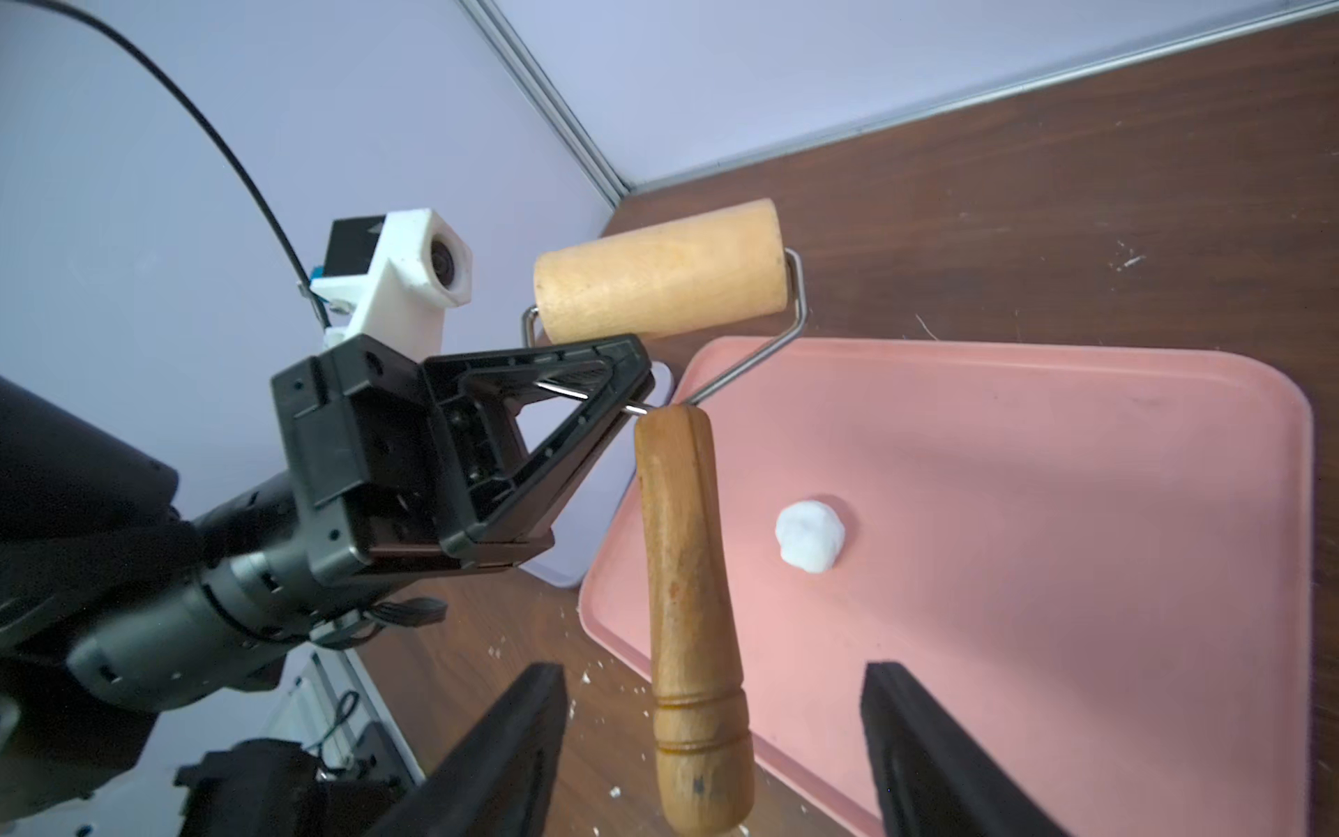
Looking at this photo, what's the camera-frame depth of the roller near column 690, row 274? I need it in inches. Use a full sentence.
In camera coordinates, the roller near column 690, row 274 has a depth of 6.5 inches.
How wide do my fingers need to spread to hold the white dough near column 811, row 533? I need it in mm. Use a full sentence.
The white dough near column 811, row 533 is approximately 45 millimeters in width.
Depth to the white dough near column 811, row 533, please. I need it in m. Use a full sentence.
The white dough near column 811, row 533 lies at roughly 0.303 meters from the camera.
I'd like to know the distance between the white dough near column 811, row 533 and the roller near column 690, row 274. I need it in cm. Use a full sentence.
Measured point to point, the white dough near column 811, row 533 and the roller near column 690, row 274 are 19.6 centimeters apart.
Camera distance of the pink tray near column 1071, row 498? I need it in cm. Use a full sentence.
Relative to the camera, the pink tray near column 1071, row 498 sits at a depth of 25.9 centimeters.
